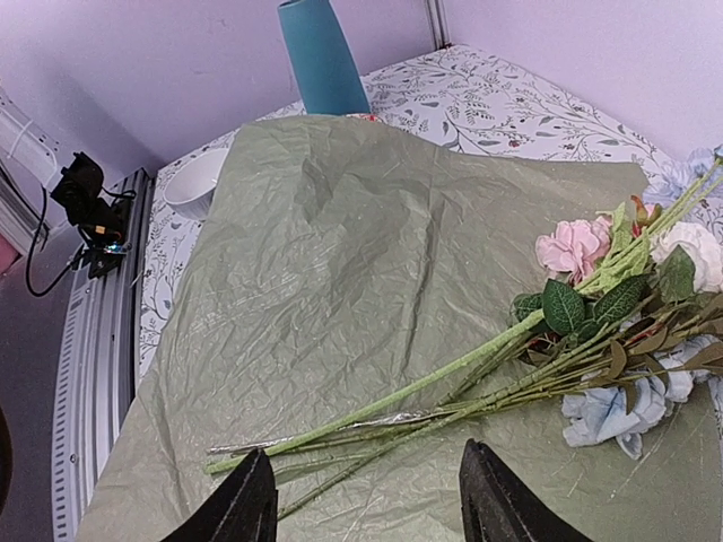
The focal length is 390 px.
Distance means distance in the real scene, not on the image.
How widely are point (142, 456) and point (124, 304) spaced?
23.3 centimetres

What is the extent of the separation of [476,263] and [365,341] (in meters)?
0.13

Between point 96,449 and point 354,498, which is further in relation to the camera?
point 96,449

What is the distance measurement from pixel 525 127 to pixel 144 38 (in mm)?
686

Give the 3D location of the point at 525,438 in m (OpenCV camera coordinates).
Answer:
(0.116, 0.121, 0.241)

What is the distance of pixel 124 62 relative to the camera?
569 millimetres

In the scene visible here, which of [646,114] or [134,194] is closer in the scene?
[646,114]

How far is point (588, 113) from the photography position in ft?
1.53

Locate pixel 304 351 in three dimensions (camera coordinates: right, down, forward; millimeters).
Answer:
(-52, 72, 329)

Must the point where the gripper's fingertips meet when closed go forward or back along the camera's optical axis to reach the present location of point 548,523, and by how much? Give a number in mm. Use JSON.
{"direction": "back", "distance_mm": 39}

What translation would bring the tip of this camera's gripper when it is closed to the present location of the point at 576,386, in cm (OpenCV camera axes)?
(14.1, 2.6, 13.0)

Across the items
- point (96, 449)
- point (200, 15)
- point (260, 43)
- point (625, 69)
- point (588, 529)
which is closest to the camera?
point (588, 529)

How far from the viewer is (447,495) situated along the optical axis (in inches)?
8.89

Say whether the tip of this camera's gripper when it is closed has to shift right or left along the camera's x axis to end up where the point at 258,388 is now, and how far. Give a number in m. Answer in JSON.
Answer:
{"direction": "left", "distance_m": 0.094}

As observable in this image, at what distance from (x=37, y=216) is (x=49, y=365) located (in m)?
0.48

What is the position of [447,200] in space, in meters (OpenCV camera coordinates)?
(0.089, -0.073, 0.395)

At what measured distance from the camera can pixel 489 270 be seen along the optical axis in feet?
1.13

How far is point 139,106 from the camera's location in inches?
25.19

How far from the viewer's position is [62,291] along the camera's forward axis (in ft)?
1.70

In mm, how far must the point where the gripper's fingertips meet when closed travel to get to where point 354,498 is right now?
190

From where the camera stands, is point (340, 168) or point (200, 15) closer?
point (340, 168)

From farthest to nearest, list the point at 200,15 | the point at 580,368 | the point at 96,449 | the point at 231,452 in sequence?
1. the point at 200,15
2. the point at 96,449
3. the point at 231,452
4. the point at 580,368

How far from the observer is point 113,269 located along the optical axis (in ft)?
1.68

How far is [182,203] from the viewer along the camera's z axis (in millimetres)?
445

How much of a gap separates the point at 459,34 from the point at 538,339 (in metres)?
0.72

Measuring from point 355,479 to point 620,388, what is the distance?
0.656 feet

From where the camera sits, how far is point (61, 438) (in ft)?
1.09
